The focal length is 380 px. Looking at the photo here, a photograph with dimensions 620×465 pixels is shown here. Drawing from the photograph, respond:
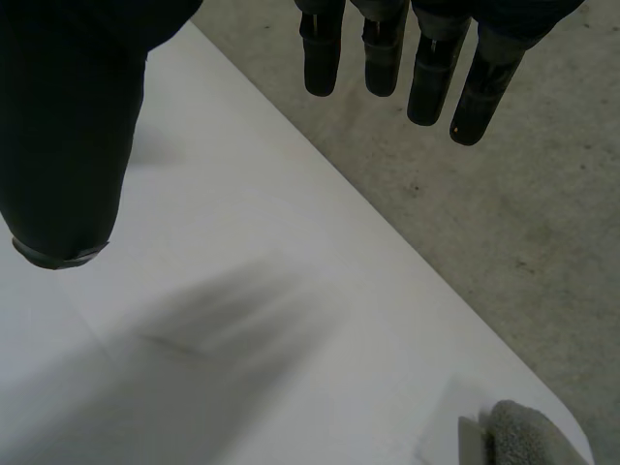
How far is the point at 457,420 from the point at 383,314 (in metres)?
0.123

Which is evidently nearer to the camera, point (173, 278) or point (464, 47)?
point (173, 278)

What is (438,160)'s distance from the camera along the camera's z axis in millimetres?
627

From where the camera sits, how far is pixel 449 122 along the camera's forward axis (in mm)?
610

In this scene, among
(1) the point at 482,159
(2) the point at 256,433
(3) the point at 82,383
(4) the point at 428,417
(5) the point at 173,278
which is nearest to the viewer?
(3) the point at 82,383

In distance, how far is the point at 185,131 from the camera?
434 mm

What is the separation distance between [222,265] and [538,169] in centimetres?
49.8

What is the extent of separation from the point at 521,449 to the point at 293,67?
0.671 meters

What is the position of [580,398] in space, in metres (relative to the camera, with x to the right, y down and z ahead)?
(0.423, 0.261, 0.583)

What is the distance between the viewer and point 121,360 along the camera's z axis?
206mm

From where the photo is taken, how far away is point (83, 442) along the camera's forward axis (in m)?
0.169

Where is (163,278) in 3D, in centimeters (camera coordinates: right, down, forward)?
(-9.9, 3.4, 26.4)

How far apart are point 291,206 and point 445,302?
285 mm

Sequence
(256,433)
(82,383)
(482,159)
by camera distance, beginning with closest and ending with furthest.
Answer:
(82,383), (256,433), (482,159)

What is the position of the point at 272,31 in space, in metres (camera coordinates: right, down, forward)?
(-0.065, -0.380, 0.730)

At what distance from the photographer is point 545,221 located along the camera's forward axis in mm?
568

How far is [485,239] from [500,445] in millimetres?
354

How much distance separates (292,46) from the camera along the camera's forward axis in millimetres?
715

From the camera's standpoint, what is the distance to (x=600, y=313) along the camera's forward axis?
0.555 m

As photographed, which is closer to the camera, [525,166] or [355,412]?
[355,412]

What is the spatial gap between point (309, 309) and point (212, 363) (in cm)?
12.1

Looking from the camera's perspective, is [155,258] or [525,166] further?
[525,166]

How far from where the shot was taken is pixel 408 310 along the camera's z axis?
47.2cm
